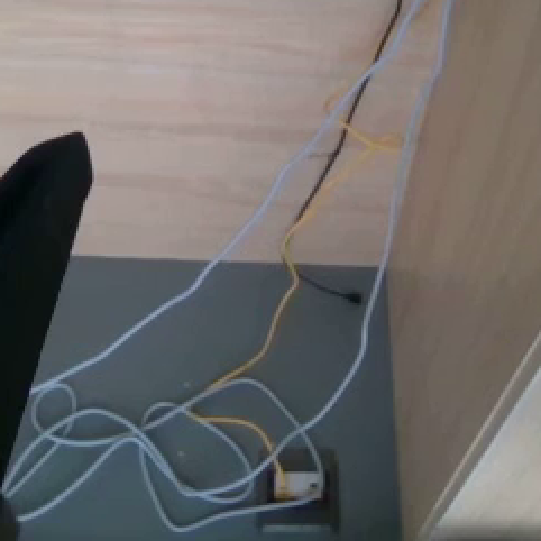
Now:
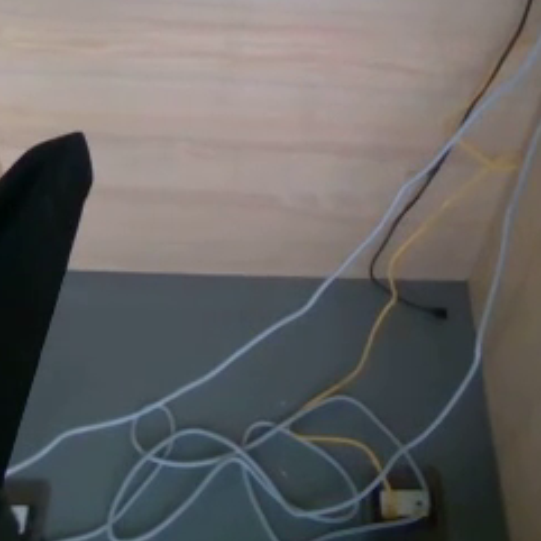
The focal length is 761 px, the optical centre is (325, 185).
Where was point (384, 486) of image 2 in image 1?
[276, 467]
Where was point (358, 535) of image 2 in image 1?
[249, 515]
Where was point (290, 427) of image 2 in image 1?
[191, 408]
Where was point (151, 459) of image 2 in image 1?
[48, 437]
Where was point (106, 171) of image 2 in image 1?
[10, 151]
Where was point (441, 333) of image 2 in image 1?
[348, 318]
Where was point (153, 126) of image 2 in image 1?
[50, 106]
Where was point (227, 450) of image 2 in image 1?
[125, 429]
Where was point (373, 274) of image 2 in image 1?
[289, 260]
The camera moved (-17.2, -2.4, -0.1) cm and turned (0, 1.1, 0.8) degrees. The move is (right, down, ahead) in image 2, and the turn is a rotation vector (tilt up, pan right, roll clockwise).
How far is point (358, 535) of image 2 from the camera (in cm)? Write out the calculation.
Same point in image 1: (249, 515)
Lens distortion: small
Without the rotation = (249, 515) rotated by (0, -1.1, -0.8) degrees = (239, 517)
Disparity in x = 239 - 358 = -119 px
Pixels from centre = 239 - 325 = -86 px
Depth = (focal length · move right - pixels from centre · move ahead) / disparity = (761 · (-17.2) - (-86) · (-0.1)) / (-119) = (-13089.2 - 8.6) / (-119) = -13097.8 / (-119) = 110.1 cm
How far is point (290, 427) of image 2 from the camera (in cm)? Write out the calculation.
Same point in image 1: (191, 408)
Lens distortion: small
Without the rotation = (191, 408) rotated by (0, -1.1, -0.8) degrees = (179, 411)
Disparity in x = 179 - 290 = -111 px
Pixels from centre = 179 - 325 = -146 px
Depth = (focal length · move right - pixels from centre · move ahead) / disparity = (761 · (-17.2) - (-146) · (-0.1)) / (-111) = (-13089.2 - 14.6) / (-111) = -13103.8 / (-111) = 118.1 cm
